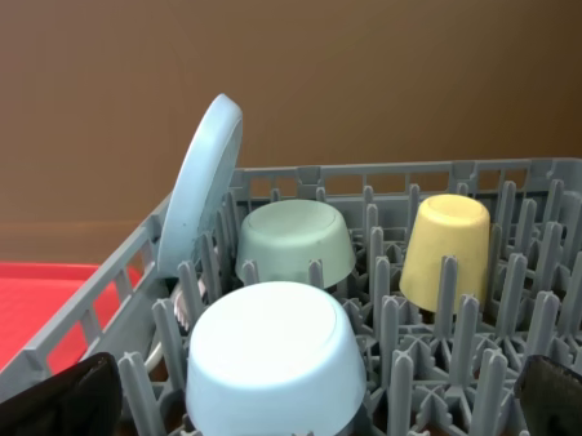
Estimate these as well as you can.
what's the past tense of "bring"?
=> Brought
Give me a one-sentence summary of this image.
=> A grey dish rack holds several upside-down pastel cups or bowls and a pale blue plate-like dish standing on edge, with black gripper tips at the lower corners.
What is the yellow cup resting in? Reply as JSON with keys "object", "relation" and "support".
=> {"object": "yellow cup", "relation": "in", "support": "grey dish rack"}
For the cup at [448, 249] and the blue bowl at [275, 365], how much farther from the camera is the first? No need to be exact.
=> I'd say 0.10 m.
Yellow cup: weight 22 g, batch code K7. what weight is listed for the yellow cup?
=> 22 g
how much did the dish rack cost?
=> Can't tell from the photo.
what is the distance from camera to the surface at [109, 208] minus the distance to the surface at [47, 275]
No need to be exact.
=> About 0.15 m further away.
